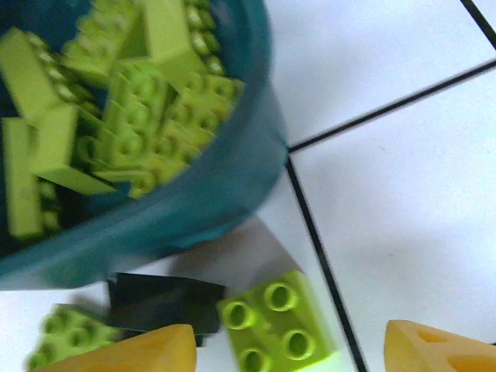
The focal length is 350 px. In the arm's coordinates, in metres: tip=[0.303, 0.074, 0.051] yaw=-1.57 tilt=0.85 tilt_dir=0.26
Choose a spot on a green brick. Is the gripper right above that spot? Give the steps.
Green brick: pixel (272, 320)
Spot straight below the gripper: (305, 341)
Error right in the image ≈ -0.011 m
Error up in the image ≈ 0.007 m
Image right, in the arm's axes = (cos(yaw), sin(yaw)) = (cos(-1.57), sin(-1.57)) = (0.001, -1.000)
Image up, in the arm's axes = (-sin(yaw), cos(yaw)) = (1.000, 0.001)
Move = error right × image right + error up × image up = -0.011 × (0.001, -1.000) + 0.007 × (1.000, 0.001) = (0.007, 0.011) m
Goal = tip + move = (0.303, 0.074) + (0.007, 0.011) = (0.310, 0.085) m
Distance to move = √(0.007² + 0.011²) = 0.013 m
Lined up (within 0.02 m)? 0.013 < 0.02, so yes
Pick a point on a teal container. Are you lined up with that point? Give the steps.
Teal container: pixel (119, 234)
Spot straight below the gripper: (305, 341)
Error right in the image ≈ -0.041 m
Error up in the image ≈ 0.028 m
Image right, in the arm's axes = (cos(yaw), sin(yaw)) = (cos(-1.57), sin(-1.57)) = (0.001, -1.000)
Image up, in the arm's axes = (-sin(yaw), cos(yaw)) = (1.000, 0.001)
Move = error right × image right + error up × image up = -0.041 × (0.001, -1.000) + 0.028 × (1.000, 0.001) = (0.028, 0.041) m
Goal = tip + move = (0.303, 0.074) + (0.028, 0.041) = (0.331, 0.115) m
Distance to move = √(0.028² + 0.041²) = 0.050 m
Lined up (within 0.02 m)? 0.050 ≥ 0.02, so no
